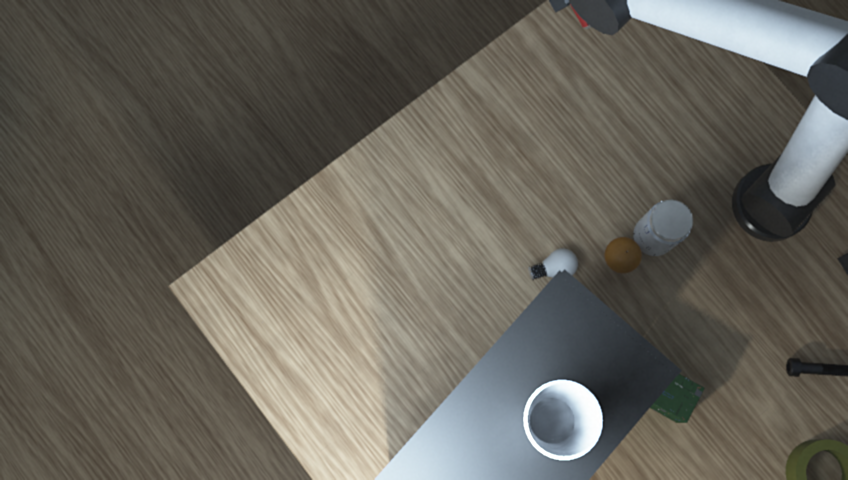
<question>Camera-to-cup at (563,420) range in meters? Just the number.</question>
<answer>1.16</answer>
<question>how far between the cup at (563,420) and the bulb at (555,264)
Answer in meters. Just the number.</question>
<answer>0.55</answer>
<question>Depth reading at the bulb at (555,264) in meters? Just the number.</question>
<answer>1.68</answer>
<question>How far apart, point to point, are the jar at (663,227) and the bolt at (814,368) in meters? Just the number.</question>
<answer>0.36</answer>
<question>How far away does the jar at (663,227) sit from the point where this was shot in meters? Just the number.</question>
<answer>1.60</answer>
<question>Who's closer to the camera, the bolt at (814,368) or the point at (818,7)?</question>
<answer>bolt at (814,368)</answer>
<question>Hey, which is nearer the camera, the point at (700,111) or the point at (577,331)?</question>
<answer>point at (577,331)</answer>
